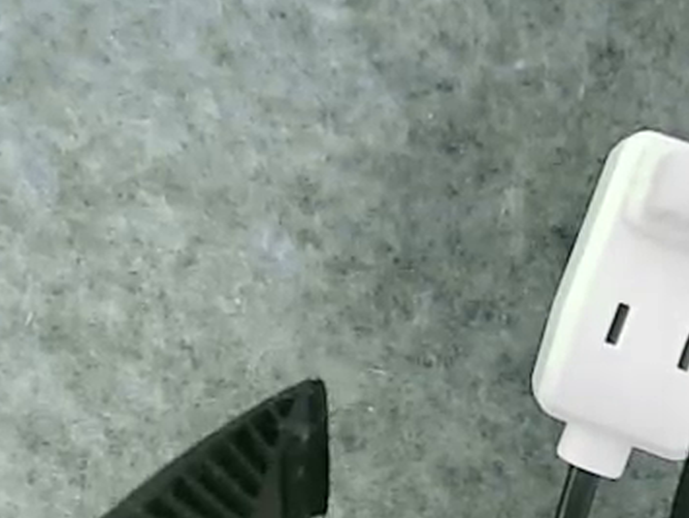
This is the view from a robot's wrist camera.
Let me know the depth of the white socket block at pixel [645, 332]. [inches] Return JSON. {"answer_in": 5.4}
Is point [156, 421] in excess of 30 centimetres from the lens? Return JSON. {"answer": false}
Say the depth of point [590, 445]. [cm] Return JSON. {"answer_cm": 14.6}
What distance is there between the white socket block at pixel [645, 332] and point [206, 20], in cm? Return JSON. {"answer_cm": 9.5}
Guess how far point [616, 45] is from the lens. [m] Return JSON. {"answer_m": 0.157}
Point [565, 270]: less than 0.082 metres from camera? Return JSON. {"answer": false}
